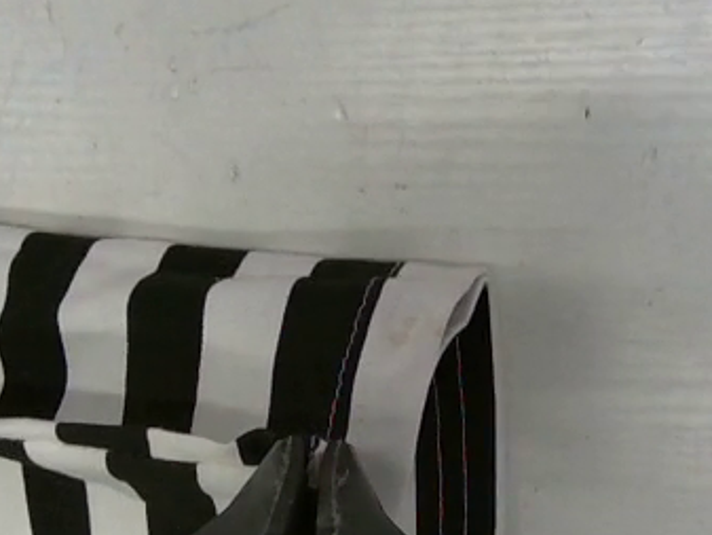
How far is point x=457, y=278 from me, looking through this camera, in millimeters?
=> roughly 175 millimeters
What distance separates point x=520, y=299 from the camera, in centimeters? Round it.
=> roughly 19 centimeters
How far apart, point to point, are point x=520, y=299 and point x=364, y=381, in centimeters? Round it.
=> roughly 5 centimeters
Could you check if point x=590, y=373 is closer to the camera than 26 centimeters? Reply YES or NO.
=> YES
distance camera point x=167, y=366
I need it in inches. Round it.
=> roughly 8 inches
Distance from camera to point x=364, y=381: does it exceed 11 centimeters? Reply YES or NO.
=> YES
